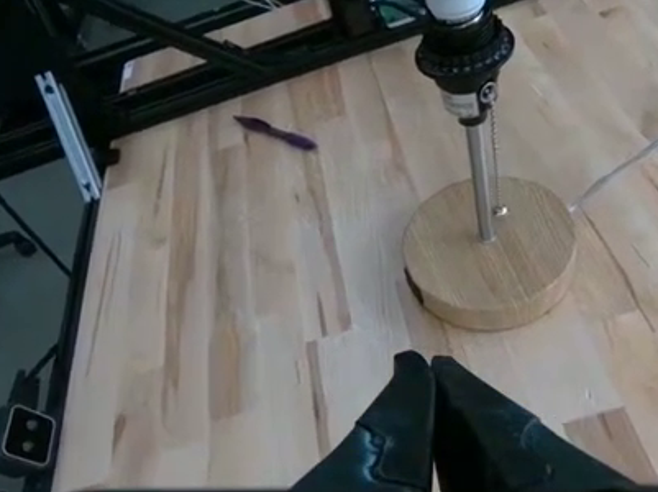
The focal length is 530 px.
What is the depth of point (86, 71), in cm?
74.5
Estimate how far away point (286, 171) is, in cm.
58.5
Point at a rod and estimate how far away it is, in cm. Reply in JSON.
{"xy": [479, 153], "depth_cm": 34.9}
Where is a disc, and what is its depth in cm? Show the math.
Position in the image: (488, 286)
Edge pixels: (406, 262), (574, 247)
Size in pixels = √((574 - 406)² + (262 - 247)²) = 169 px
Real size ≈ 13.3 cm
Depth = focal length × real size / size in pixels = 530 × 13.3 / 169 = 41.7 cm
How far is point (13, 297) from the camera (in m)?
1.73
